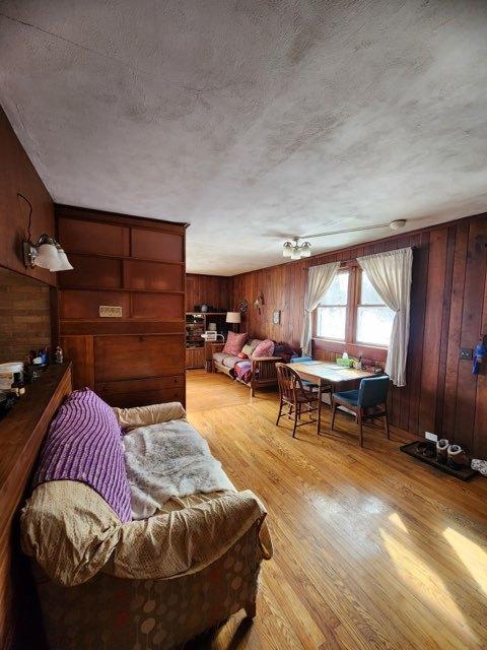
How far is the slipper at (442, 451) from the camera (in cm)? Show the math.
Opposite edges: (443, 438), (440, 463)
Physical size across the line of sight ≈ 24.1 cm
Size in the image = √((443 − 440)² + (463 − 438)²) = 25 px
Focal length ≈ 270 px
Depth = focal length × physical size ÷ size in the image = 270 × 24.1 ÷ 25 = 260.3 cm
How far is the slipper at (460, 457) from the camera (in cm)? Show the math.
Opposite edges: (455, 443), (455, 466)
Physical size across the line of sight ≈ 21.6 cm
Size in the image = 466 − 443 = 23 px
Depth = focal length × physical size ÷ size in the image = 270 × 21.6 ÷ 23 = 253.6 cm
